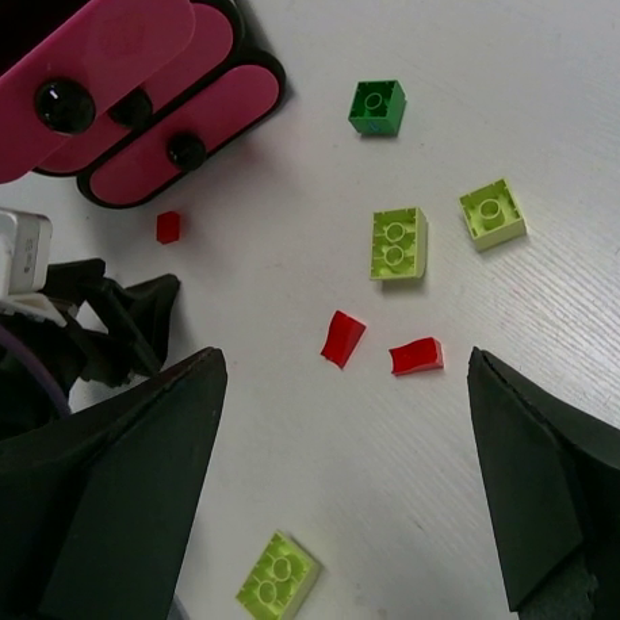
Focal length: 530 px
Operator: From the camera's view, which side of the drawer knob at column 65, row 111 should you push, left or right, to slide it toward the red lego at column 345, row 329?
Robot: left
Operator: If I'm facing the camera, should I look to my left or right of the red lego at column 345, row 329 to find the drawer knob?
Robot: right
